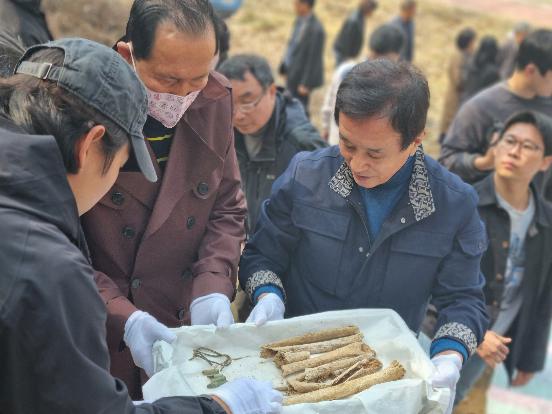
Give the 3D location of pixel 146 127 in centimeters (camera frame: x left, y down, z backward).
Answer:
(47, -29, -194)

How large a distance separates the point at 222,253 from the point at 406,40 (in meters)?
8.00

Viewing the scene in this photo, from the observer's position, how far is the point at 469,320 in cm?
191

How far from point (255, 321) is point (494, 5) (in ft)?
64.1

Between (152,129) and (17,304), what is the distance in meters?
0.99

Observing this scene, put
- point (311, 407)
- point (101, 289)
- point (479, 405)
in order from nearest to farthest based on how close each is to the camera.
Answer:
1. point (311, 407)
2. point (101, 289)
3. point (479, 405)

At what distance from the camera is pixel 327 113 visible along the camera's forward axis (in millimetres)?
4676

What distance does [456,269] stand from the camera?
6.36ft

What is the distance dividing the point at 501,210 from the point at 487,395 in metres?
1.70

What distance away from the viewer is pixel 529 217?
10.1 ft

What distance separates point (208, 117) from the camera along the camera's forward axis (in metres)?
2.02

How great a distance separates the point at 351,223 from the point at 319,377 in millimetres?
557

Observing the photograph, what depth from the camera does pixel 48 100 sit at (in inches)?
48.2

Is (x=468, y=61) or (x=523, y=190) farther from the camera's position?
(x=468, y=61)

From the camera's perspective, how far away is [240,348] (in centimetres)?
185

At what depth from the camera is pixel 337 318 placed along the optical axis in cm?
192

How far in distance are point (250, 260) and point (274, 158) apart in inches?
41.3

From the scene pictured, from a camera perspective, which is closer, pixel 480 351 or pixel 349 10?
pixel 480 351

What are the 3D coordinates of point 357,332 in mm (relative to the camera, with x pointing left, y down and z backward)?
(-295, 453, -1928)

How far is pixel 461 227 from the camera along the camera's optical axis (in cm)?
193

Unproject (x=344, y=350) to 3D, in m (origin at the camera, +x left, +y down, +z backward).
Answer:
(-0.24, 0.49, -1.85)

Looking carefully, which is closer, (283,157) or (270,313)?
(270,313)

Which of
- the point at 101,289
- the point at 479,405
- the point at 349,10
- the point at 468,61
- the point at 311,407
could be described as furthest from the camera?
the point at 349,10
